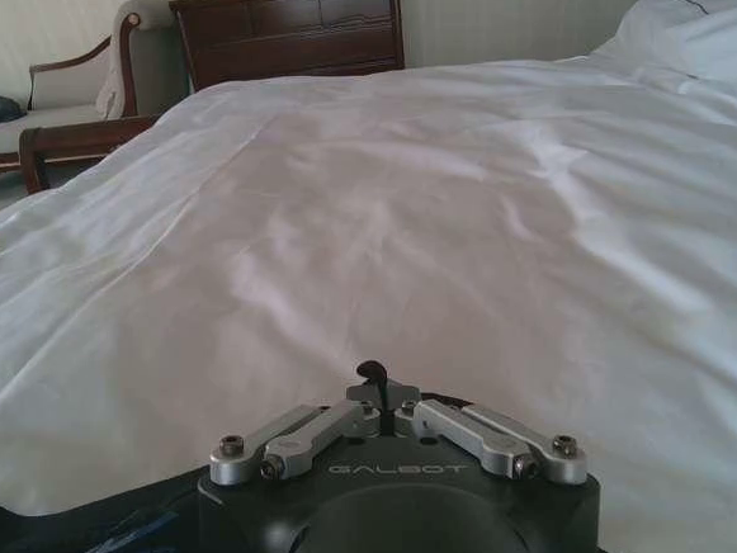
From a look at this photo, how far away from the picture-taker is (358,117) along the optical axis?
0.79m

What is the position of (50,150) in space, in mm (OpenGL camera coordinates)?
(-872, 346, -1333)

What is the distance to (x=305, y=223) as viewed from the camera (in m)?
0.47

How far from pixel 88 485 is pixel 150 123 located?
4.085ft

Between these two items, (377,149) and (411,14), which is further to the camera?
(411,14)

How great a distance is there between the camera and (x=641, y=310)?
31.7 cm

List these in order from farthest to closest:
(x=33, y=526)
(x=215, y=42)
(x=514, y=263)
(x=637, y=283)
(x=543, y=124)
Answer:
(x=215, y=42) > (x=543, y=124) > (x=514, y=263) > (x=637, y=283) > (x=33, y=526)

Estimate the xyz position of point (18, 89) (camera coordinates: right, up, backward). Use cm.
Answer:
(-226.2, 121.2, -314.0)

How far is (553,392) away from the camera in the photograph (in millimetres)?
269

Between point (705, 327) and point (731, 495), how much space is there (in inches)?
4.30

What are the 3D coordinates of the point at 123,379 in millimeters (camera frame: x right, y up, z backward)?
(-146, -62, -291)

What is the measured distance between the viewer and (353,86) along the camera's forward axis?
1040 millimetres

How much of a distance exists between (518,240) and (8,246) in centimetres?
52.7

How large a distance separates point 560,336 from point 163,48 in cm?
290.0

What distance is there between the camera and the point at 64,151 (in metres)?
1.32

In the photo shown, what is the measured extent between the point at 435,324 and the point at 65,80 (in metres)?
3.51

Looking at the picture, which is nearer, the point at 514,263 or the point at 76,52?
the point at 514,263

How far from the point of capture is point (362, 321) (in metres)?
0.33

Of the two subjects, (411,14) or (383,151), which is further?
(411,14)

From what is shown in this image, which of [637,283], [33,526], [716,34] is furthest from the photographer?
[716,34]

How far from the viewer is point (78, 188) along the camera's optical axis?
70.3 centimetres

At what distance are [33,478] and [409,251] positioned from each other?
0.28m

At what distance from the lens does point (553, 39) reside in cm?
292.5
